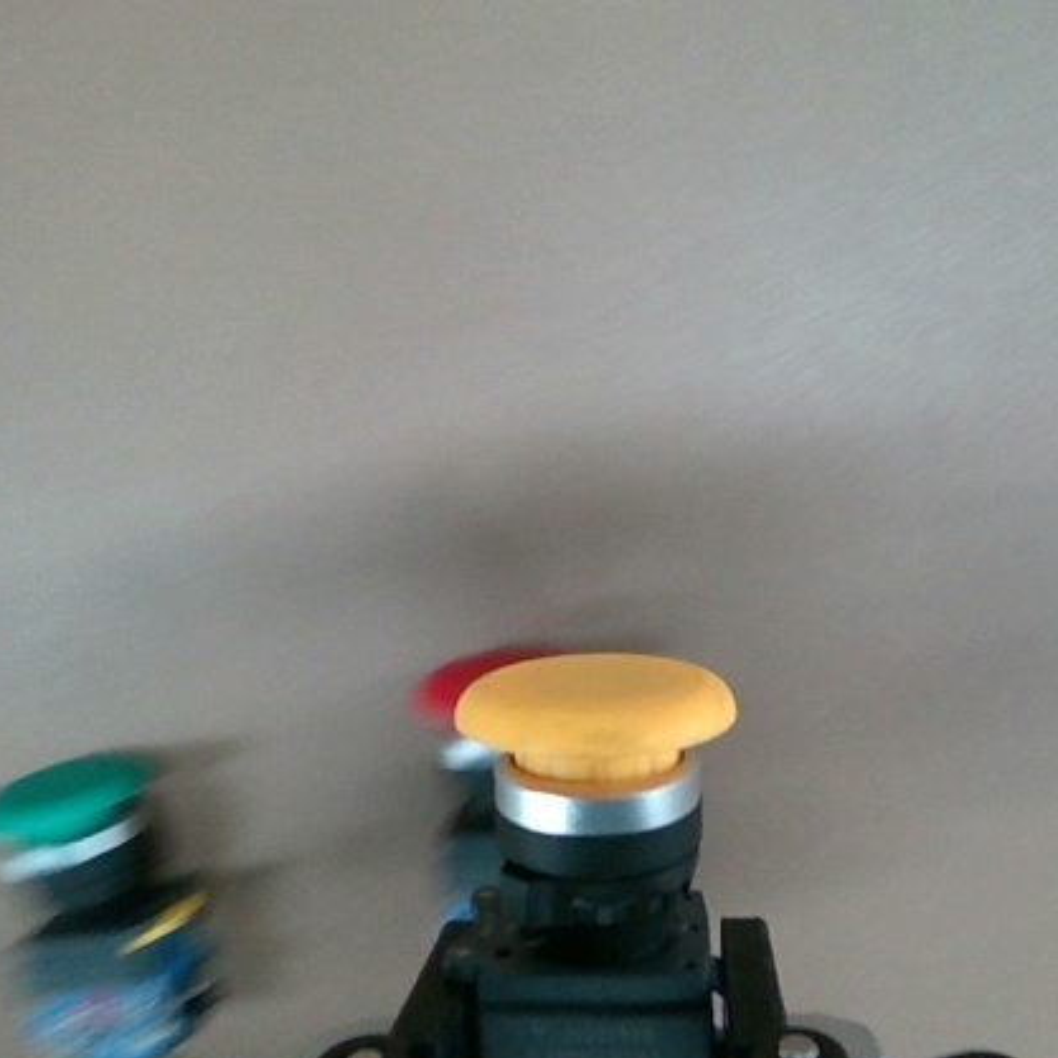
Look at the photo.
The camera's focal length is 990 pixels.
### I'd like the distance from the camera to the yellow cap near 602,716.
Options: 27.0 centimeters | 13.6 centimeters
13.6 centimeters

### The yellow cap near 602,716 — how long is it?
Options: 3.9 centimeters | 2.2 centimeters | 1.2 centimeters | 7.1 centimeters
3.9 centimeters

